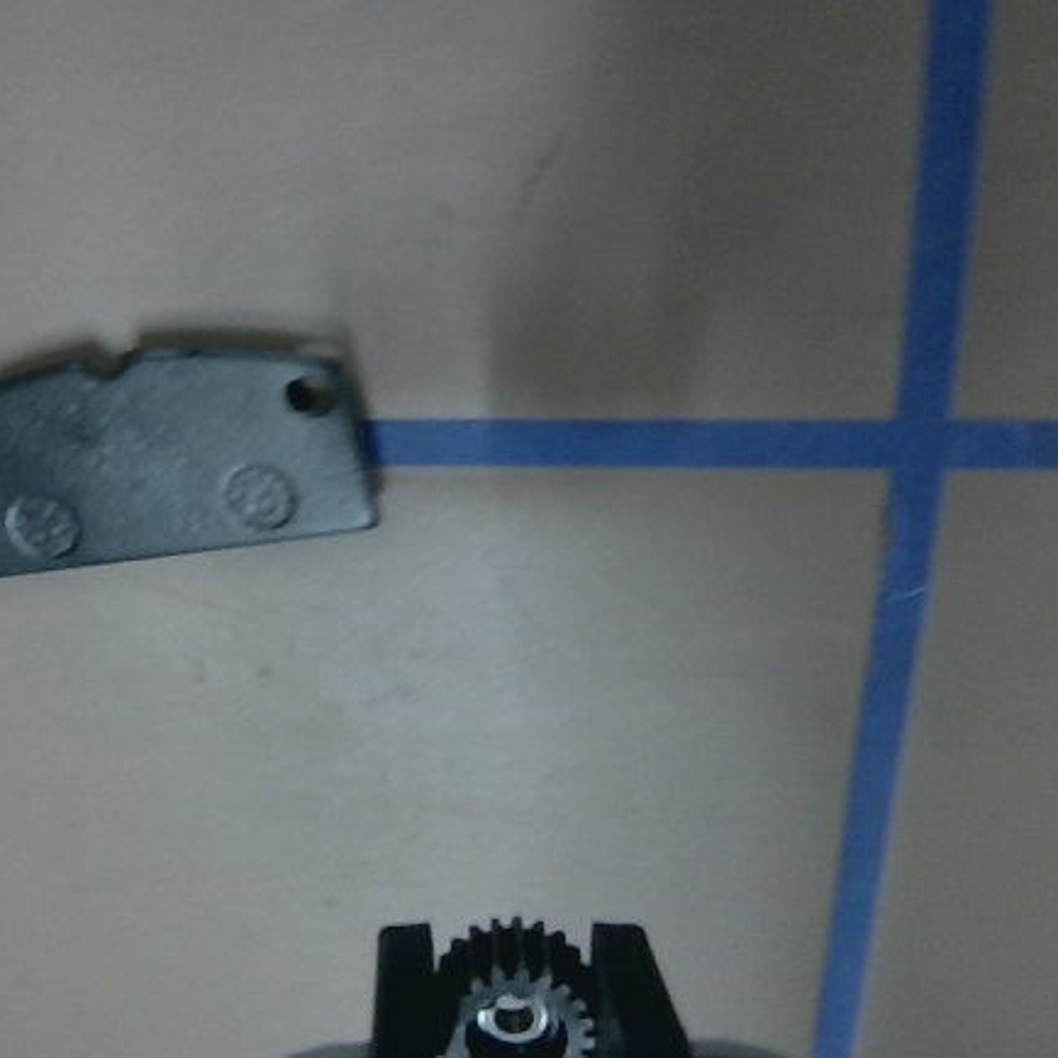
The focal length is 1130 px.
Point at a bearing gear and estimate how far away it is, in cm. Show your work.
Location: (522, 1037)
Opposite edges: (456, 1009), (585, 1001)
Span in the image = sqrt((585 - 456)^2 + (1009 - 1001)^2) = 129 px
Physical span ≈ 1.7 cm
Depth = focal length * physical span / span in the image = 1130 * 1.7 / 129 = 14.9 cm
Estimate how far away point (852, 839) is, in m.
0.255
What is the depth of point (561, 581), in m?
0.234
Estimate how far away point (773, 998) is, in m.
0.278
